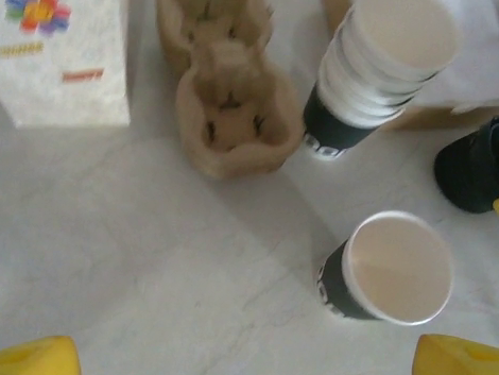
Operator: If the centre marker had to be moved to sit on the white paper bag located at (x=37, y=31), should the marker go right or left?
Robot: Left.
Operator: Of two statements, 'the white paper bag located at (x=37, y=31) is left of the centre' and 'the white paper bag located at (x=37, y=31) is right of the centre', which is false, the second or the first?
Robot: The second.
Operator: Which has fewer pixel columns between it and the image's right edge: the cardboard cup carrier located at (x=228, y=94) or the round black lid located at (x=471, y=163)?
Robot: The round black lid.
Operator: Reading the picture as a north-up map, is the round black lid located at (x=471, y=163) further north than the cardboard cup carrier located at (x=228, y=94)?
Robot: No.
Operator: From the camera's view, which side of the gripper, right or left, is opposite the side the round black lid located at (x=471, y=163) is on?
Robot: Left.
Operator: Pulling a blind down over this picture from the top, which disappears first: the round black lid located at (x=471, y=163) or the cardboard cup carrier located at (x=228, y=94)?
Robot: The cardboard cup carrier.
